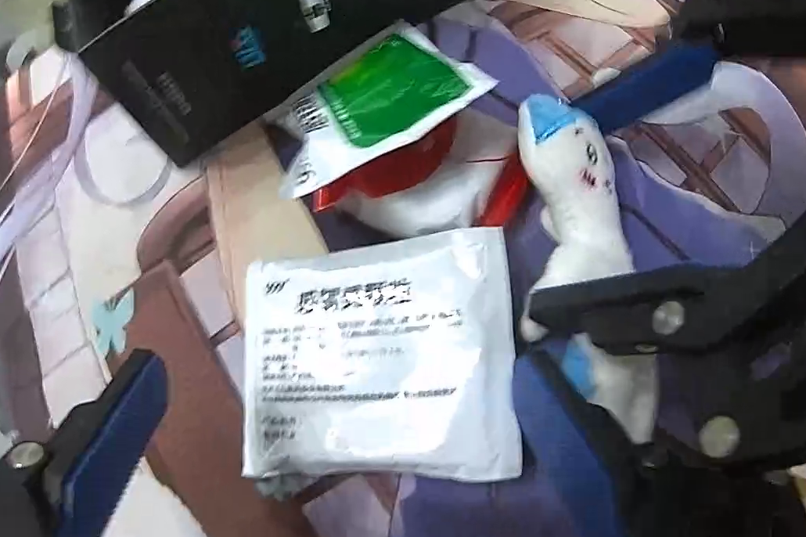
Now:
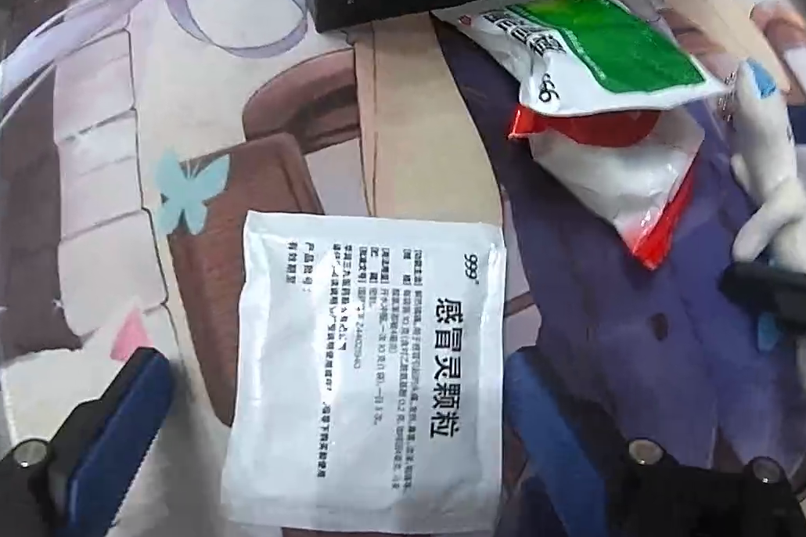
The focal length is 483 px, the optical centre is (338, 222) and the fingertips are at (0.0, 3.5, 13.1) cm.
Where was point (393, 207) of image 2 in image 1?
[245, 297]
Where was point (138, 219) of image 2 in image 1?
[85, 350]
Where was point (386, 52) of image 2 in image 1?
[229, 167]
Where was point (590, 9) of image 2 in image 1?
[377, 59]
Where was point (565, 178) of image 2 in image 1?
[384, 228]
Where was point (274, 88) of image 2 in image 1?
[154, 226]
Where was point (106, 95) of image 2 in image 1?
[51, 263]
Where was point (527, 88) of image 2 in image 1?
[290, 177]
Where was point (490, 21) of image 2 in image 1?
[294, 112]
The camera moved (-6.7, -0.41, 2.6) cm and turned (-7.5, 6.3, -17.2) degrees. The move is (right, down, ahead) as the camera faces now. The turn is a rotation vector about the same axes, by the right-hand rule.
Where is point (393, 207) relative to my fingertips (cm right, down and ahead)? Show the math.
Same point in image 1: (245, 297)
Lens distortion: small
With the camera's turn undone = (245, 297) rotated by (7.5, -6.3, 17.2) degrees = (181, 196)
Parallax in x = 181 - 393 = -212 px
Pixels from centre = 181 - 338 = -157 px
Depth = (focal length · move right - pixels from centre · move ahead) / parallax = (483 · (-6.7) - (-157) · 2.6) / (-212) = (-3236.1 - (-408.2)) / (-212) = -2827.9 / (-212) = 13.3 cm
Right of the camera = (x - centre x) · depth / focal length = (393 - 338) · 13.3 / 483 = 1.5 cm
Down from the camera = (y - centre y) · depth / focal length = (207 - 222) · 13.3 / 483 = -0.4 cm
From the fingertips = (right, down, depth) - fingertips = (1.5, -0.4, 13.3) - (0.0, 3.5, 13.1) = (1.5, -3.9, 0.2) cm
Is that point where the fingertips would close? no
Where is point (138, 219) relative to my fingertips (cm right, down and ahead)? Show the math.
Same point in image 1: (85, 350)
Lens distortion: too large to triangulate
Depth by eye ≈ 13.1 cm
Right of the camera ≈ -5.8 cm
Down from the camera ≈ -0.1 cm
From the fingertips = (right, down, depth) - fingertips = (-5.8, -0.1, 13.1) - (0.0, 3.5, 13.1) = (-5.8, -3.6, 0.0) cm
Is that point where the fingertips would close? no
